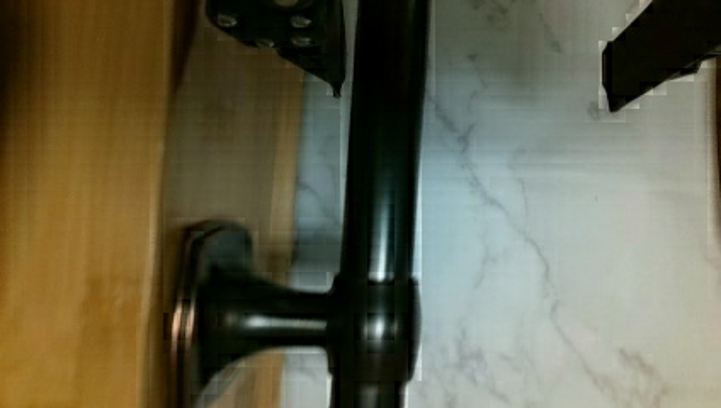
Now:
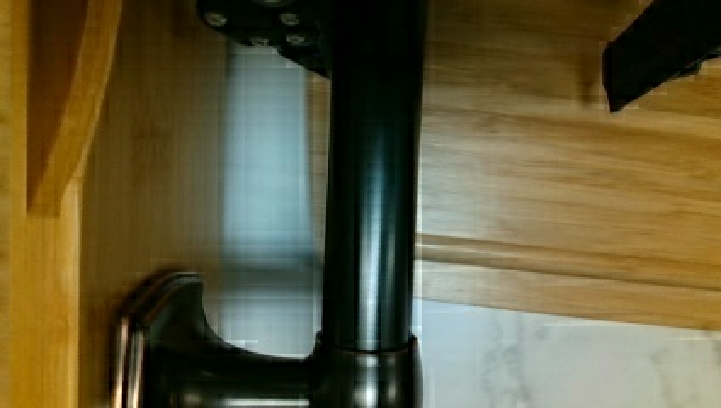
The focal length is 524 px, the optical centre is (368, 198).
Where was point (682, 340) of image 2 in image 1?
out of view
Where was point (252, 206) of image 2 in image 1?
[663, 209]
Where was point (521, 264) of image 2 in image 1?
out of view
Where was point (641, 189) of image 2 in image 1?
out of view
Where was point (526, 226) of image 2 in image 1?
out of view
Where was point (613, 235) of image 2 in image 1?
out of view
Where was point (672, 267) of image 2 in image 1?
out of view
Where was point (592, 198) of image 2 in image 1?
out of view
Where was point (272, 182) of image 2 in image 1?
[683, 187]
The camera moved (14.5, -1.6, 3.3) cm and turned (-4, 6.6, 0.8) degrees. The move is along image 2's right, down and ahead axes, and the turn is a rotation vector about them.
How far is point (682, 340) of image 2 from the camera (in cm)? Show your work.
Match in image 1: out of view, so can't triangulate
Estimated depth ~ 21.3 cm
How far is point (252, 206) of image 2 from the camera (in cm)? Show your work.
Match in image 1: (663, 209)
Lens distortion: small
Corrected for the turn = (663, 209) rotated by (4, -6.6, -0.8) degrees = (588, 169)
Disparity in x = 588 - 252 = 336 px
Pixels from centre = 588 - 368 = 220 px
Depth = (focal length * move right - pixels from centre * move ahead) / disparity = (524 * 14.5 - 220 * 3.3) / 336 = (7598 - 726) / 336 = 6872 / 336 = 20.5 cm
